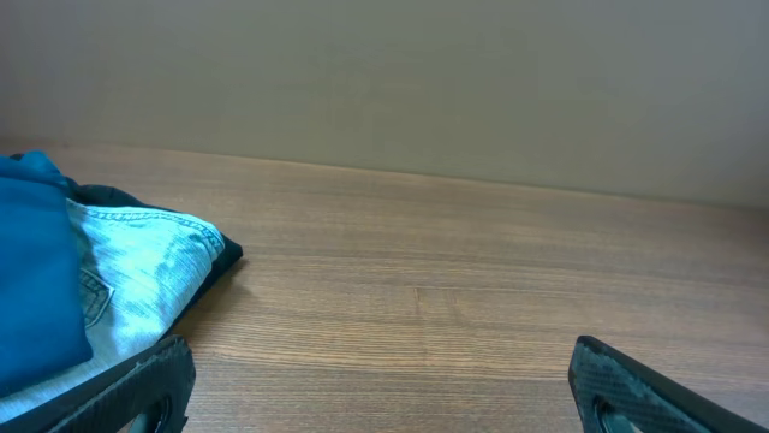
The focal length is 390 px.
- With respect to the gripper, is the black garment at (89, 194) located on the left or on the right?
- Left
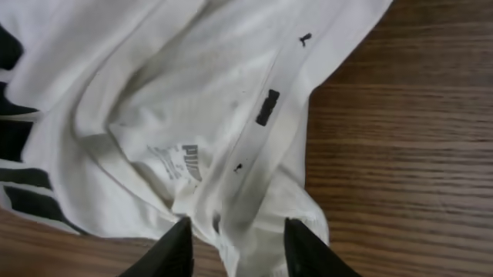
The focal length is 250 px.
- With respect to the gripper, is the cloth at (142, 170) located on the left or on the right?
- Left
